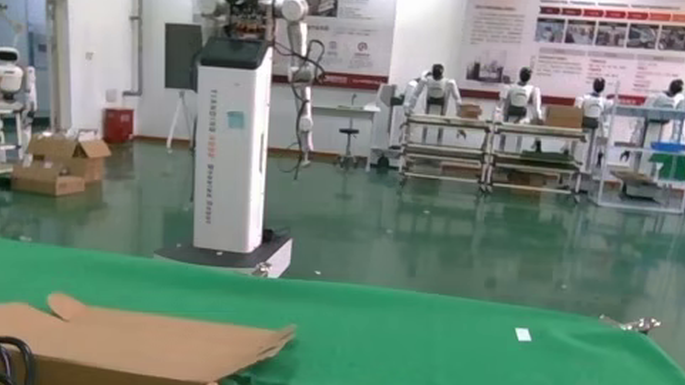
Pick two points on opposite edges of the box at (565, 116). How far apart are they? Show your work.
True size: about 37.6 cm
Opposite edges: (546, 115), (582, 118)
Size in the image = sqrt((582 - 546)^2 + (118 - 115)^2) = 36 px
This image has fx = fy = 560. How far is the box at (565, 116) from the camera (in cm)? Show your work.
Distance from the camera = focal length * true size / size in the image = 560 * 37.6 / 36 = 584.9 cm
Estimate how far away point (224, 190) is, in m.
2.542
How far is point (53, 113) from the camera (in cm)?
623.6
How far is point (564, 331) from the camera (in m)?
0.704
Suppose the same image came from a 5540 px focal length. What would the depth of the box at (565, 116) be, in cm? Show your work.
Distance from the camera = focal length * true size / size in the image = 5540 * 37.6 / 36 = 5786.2 cm
